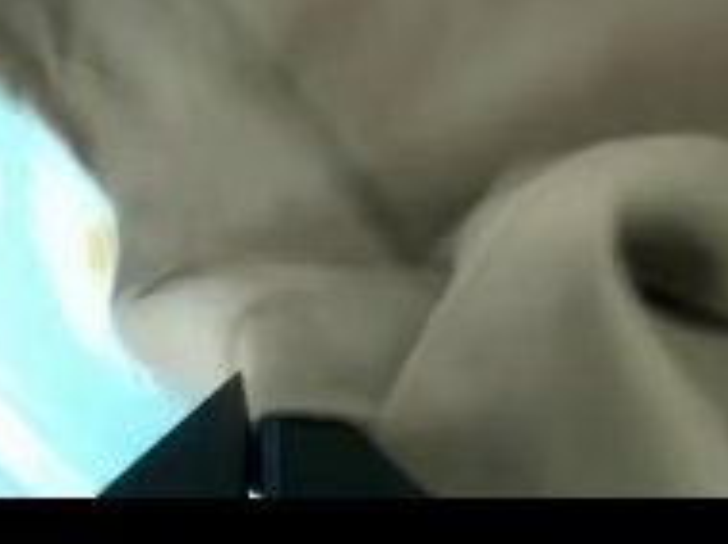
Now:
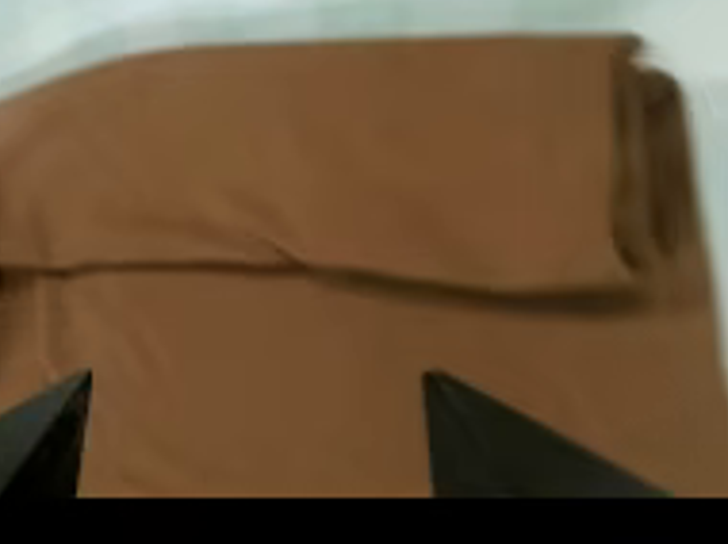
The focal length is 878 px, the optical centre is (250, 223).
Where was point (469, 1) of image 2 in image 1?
out of view
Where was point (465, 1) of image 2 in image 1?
out of view
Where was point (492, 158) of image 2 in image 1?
out of view
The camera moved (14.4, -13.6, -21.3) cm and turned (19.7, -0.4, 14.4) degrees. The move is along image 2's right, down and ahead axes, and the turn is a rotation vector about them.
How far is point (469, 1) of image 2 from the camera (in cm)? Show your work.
Same point in image 1: out of view, so can't triangulate
Depth by eye ~ 27.7 cm
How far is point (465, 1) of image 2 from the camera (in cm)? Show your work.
Same point in image 1: out of view, so can't triangulate
Depth by eye ~ 27.8 cm
